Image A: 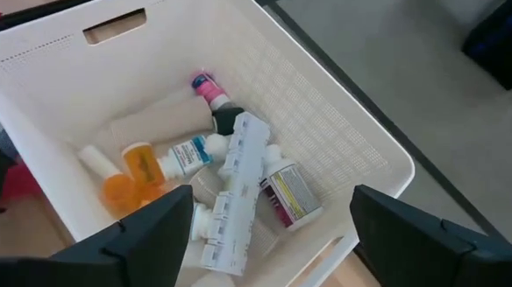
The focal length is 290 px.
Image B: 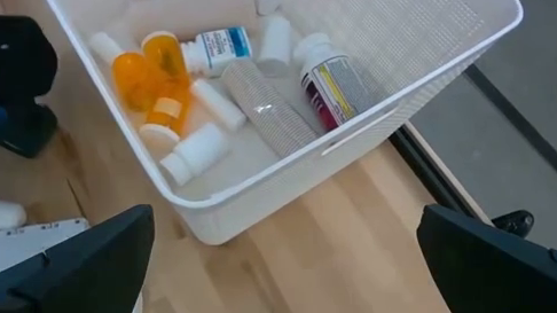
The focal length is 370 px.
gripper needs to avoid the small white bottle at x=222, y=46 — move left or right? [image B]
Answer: right
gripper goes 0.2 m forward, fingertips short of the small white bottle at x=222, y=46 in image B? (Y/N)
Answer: Y
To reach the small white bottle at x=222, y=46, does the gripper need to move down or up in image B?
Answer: up
